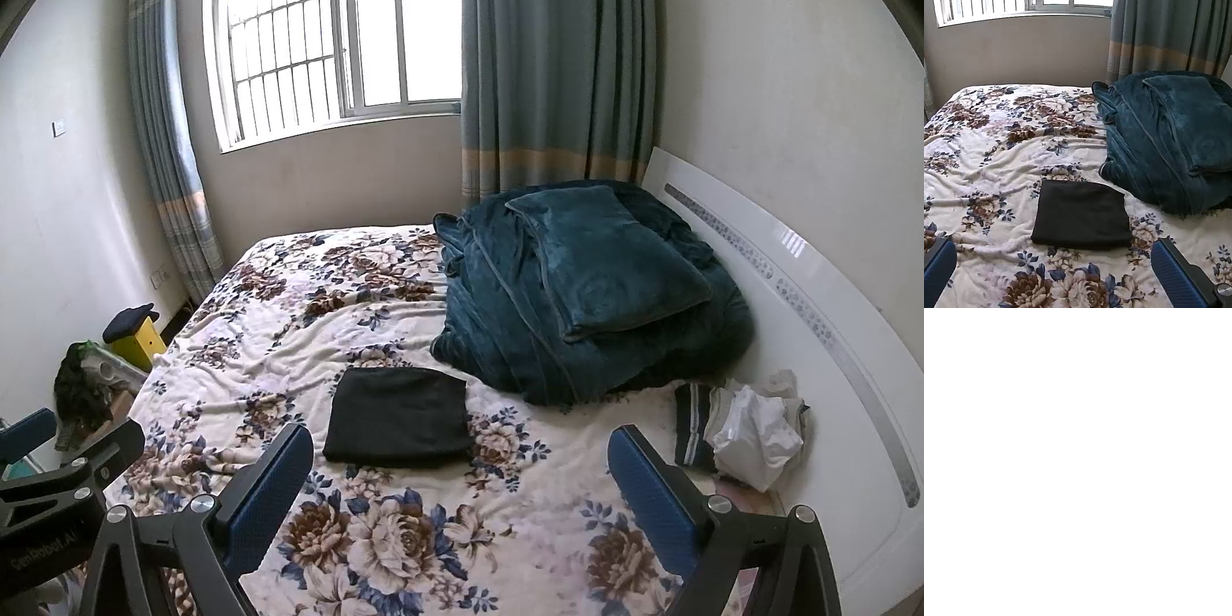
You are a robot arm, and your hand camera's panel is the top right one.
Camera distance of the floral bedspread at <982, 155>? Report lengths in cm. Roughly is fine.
101
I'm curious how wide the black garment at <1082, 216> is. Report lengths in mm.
305
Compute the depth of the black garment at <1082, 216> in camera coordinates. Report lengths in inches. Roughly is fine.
30
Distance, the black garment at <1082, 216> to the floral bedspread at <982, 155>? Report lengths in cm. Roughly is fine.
52
